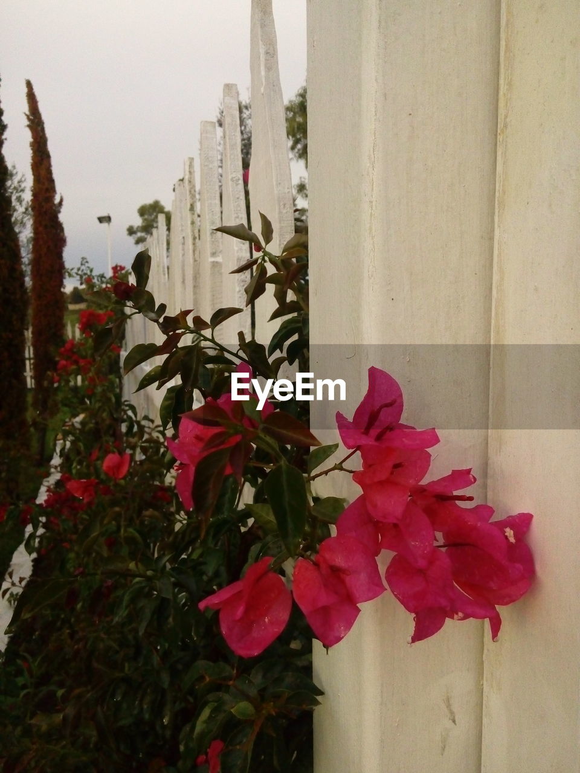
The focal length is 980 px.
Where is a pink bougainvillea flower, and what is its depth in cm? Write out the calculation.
Pixel: (336, 586)
Opposite edges: (317, 636), (354, 537)
Apparent span = √((354 - 317)² + (636 - 537)²) = 106 px
Physical span ≈ 5.0 cm
Distance = focal length × physical span / apparent span = 980 × 5.0 / 106 = 46.2 cm
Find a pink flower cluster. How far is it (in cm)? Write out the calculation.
Pixel: (399, 526)
Opposite edges: (201, 609), (529, 513)
Apparent span = √((529 - 201)² + (609 - 513)²) = 342 px
Physical span ≈ 16.4 cm
Distance = focal length × physical span / apparent span = 980 × 16.4 / 342 = 47.0 cm
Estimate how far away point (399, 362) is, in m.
0.527
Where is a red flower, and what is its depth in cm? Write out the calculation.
Pixel: (212, 438)
Opposite edges: (176, 489), (251, 370)
Apparent span = √((251 - 176)² + (489 - 370)²) = 141 px
Physical span ≈ 6.8 cm
Distance = focal length × physical span / apparent span = 980 × 6.8 / 141 = 47.3 cm
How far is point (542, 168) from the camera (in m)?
0.496
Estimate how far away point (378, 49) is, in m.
0.505
